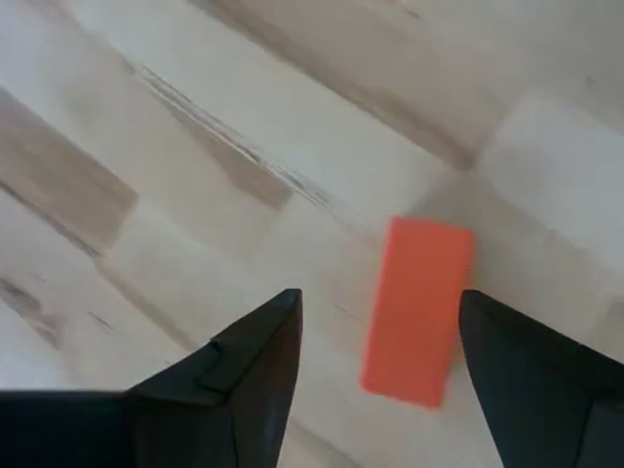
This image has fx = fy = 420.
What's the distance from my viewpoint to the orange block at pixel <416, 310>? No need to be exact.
Seen from the camera, the orange block at pixel <416, 310> lies at a depth of 14cm.
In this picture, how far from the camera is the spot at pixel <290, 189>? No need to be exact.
The distance from the camera to the spot at pixel <290, 189> is 18cm.
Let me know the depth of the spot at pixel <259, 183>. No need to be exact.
The spot at pixel <259, 183> lies at roughly 19cm from the camera.
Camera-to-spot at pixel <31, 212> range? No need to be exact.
The spot at pixel <31, 212> lies at roughly 23cm from the camera.
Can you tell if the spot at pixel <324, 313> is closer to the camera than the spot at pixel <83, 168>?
yes
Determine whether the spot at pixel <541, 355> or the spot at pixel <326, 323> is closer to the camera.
The spot at pixel <541, 355> and the spot at pixel <326, 323> differ in depth, and the closer of them is the spot at pixel <541, 355>.
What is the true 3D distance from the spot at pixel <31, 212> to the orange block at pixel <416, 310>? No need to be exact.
The straight-line distance between the spot at pixel <31, 212> and the orange block at pixel <416, 310> is 20cm.
